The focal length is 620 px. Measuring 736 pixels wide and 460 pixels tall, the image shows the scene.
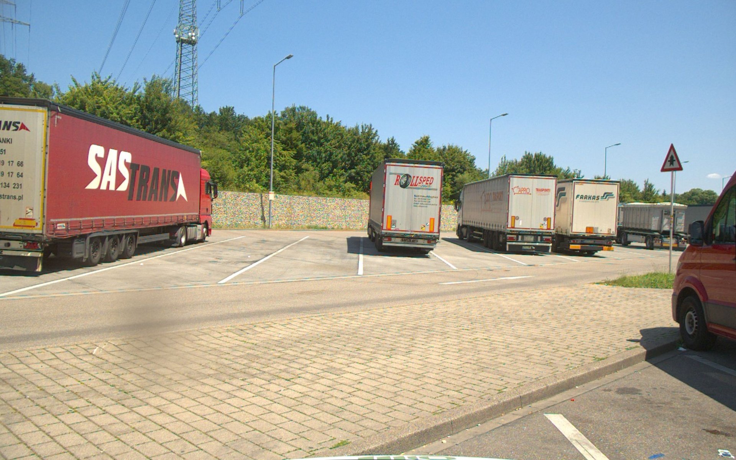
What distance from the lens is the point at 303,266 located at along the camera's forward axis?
20519 millimetres

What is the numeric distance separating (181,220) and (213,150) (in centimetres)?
2469

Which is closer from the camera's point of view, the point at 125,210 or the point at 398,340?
the point at 398,340

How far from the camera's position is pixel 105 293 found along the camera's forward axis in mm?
13120

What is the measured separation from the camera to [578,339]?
26.2ft

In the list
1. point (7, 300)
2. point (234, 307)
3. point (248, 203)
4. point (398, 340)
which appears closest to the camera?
point (398, 340)

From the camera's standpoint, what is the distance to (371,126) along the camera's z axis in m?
61.8

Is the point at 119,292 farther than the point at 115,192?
No

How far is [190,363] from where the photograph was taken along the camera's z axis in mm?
6026

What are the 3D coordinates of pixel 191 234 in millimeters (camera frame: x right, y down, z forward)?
(-7969, 345, 27043)

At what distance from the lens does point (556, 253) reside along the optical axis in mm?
33888

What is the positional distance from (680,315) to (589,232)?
2569cm

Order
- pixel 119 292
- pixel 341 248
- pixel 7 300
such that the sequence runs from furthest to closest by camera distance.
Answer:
pixel 341 248 → pixel 119 292 → pixel 7 300

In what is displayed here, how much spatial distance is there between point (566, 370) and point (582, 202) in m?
28.5

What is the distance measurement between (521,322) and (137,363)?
552 centimetres

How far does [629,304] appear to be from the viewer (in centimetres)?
1159

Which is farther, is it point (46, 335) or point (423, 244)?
point (423, 244)

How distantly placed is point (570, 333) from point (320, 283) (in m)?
8.34

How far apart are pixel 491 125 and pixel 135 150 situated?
53.7m

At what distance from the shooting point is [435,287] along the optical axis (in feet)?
49.2

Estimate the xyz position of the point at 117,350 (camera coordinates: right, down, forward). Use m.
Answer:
(-2.70, 1.24, 6.53)

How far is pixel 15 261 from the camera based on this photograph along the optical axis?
48.3ft

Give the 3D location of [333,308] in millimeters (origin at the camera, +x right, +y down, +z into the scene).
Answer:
(-715, 1366, 10878)
